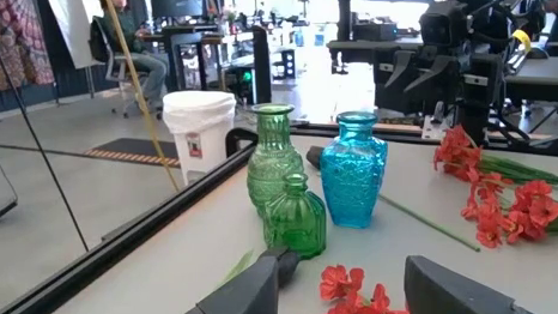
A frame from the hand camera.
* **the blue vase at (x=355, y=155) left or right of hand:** right
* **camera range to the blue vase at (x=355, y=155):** 42.1 centimetres
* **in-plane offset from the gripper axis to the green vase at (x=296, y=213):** 2.1 centimetres to the left, 7.9 centimetres down
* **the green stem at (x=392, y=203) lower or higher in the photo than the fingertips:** higher
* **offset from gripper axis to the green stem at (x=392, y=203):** 10.3 centimetres to the right, 10.8 centimetres down
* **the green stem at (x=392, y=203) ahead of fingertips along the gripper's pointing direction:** 39.3 centimetres
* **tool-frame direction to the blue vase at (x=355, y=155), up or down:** down
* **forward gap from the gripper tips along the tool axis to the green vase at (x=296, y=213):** 27.4 centimetres
